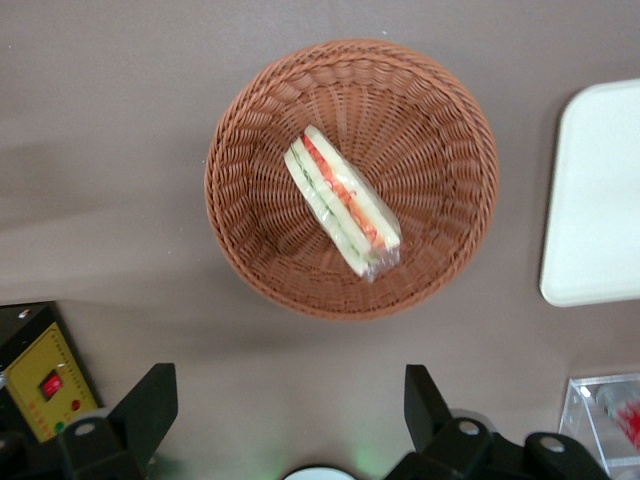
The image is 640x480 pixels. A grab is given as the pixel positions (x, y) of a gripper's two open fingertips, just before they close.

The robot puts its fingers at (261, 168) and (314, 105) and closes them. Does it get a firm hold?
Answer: No

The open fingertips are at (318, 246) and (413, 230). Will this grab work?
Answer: Yes

